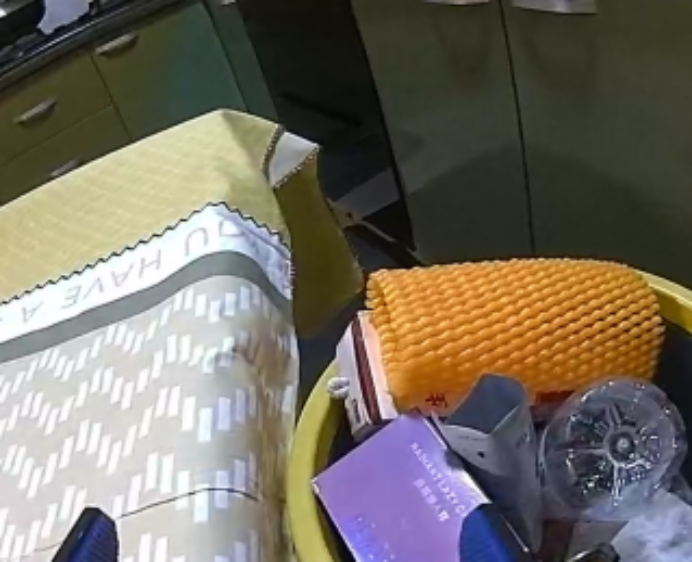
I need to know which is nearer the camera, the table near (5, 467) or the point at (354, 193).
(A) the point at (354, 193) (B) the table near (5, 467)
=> B
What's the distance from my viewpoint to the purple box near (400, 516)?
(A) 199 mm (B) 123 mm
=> A
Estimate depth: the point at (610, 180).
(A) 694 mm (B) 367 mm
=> A
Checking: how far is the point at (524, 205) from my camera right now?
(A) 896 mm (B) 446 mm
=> A
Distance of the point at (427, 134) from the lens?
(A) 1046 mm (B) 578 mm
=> A
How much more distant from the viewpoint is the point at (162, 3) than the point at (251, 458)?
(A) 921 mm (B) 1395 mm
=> B
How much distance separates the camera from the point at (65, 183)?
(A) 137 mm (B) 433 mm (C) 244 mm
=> B
